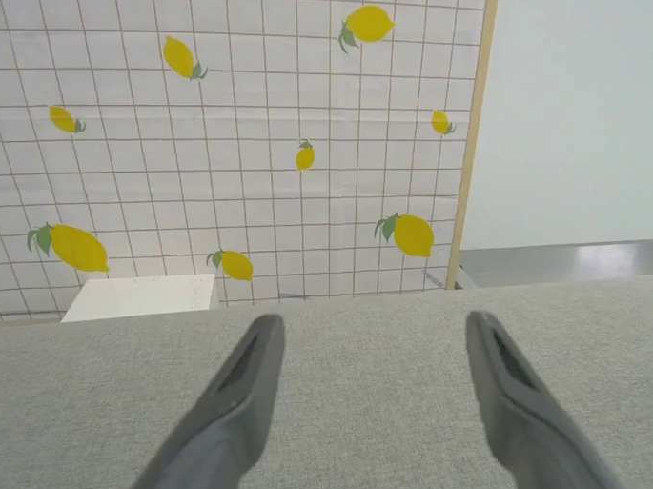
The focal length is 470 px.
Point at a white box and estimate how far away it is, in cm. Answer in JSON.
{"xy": [140, 297], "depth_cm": 80.5}
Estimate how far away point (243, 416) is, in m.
0.09
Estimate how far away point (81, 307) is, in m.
0.77
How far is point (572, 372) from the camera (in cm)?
30.4
